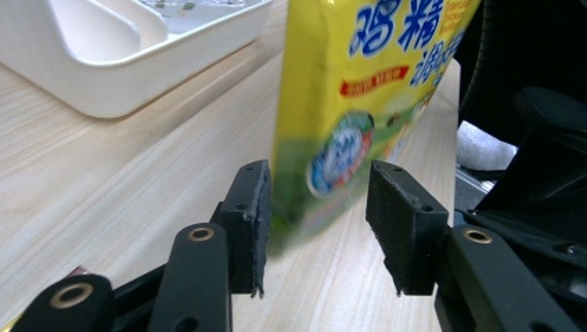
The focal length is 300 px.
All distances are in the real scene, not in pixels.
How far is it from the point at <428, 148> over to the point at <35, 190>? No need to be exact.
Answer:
My estimate is 0.32 meters.
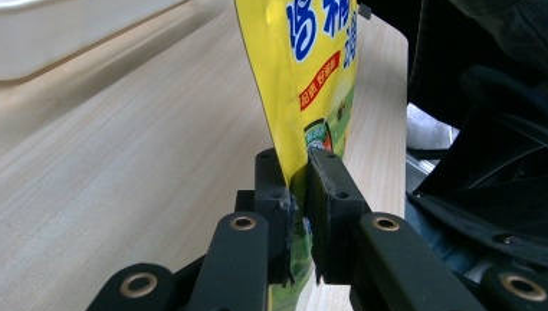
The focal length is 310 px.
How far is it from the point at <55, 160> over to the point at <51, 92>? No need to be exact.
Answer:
My estimate is 0.05 meters.
